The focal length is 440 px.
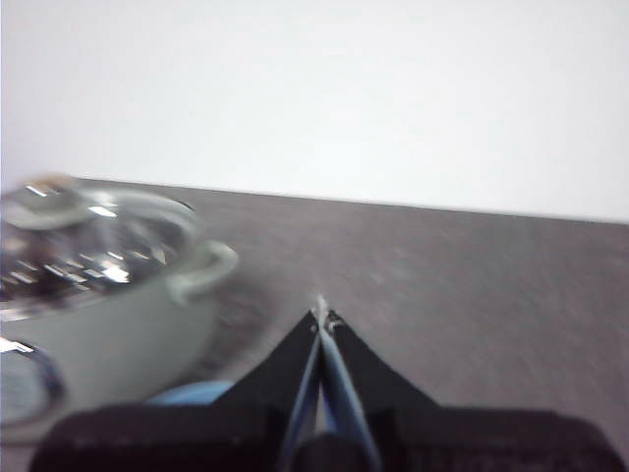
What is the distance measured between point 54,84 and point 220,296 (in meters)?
0.68

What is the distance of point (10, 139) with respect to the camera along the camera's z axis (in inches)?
39.69

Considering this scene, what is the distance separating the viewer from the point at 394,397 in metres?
0.08

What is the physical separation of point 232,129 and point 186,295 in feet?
1.80

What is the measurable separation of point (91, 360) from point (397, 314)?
316mm

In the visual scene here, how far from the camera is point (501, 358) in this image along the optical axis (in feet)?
1.44

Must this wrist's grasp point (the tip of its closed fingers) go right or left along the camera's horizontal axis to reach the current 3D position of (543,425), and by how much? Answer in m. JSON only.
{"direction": "right", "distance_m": 0.028}

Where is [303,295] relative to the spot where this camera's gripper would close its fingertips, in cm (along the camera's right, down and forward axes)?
(-2.4, 5.0, 41.9)

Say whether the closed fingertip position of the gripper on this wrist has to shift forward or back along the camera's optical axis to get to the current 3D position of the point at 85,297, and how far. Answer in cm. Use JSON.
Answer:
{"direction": "forward", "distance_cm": 18.0}

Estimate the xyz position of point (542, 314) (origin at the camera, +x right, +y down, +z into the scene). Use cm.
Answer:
(24.7, 9.0, 50.1)

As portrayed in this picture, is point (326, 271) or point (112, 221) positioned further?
point (326, 271)

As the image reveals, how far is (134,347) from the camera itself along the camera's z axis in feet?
1.13

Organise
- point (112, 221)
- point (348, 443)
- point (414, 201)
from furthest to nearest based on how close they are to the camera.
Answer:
point (414, 201) > point (112, 221) > point (348, 443)

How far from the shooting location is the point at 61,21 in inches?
33.41

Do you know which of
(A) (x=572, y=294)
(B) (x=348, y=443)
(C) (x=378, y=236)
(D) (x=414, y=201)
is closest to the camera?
(B) (x=348, y=443)

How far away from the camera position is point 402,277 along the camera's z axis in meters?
0.58

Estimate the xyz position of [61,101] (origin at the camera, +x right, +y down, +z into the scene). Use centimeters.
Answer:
(-54.7, -27.8, 93.2)

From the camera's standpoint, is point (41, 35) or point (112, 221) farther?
point (41, 35)

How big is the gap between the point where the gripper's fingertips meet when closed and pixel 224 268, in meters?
0.26

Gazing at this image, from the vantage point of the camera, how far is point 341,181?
84.0 cm

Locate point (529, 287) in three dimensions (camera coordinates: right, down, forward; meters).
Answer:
(0.256, 0.066, 0.551)

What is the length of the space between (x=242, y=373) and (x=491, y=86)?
55.7cm

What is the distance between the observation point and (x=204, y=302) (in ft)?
1.33

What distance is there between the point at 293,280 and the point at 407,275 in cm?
15.1

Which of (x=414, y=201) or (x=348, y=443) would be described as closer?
(x=348, y=443)

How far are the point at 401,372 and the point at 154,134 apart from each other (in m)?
0.72

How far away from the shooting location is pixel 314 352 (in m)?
0.11
